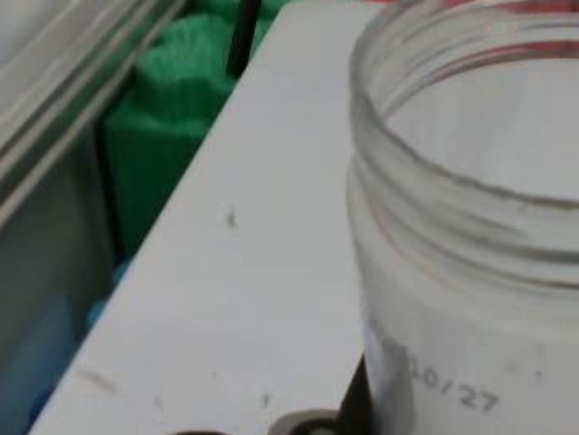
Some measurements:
Is the spot at (62, 336) nearer the camera than the spot at (107, 422), or is it the reverse?
Answer:
spot at (107, 422)
Which is at a greater distance from the camera, the spot at (263, 169) or the spot at (101, 219)?
Answer:
spot at (101, 219)
How far does the spot at (179, 260) lie from the point of view of this shot (centimetres)?
Answer:
50.5
What's the camera depth reading for the spot at (51, 305) (centimetres)?
Answer:
89.7
How far away does the spot at (346, 81) sit from the point where this was shot (centimetres)?
Answer:
64.9
how far away is the spot at (51, 305) from the spot at (101, 219)
I need it in centimetres.
Answer:
11.6
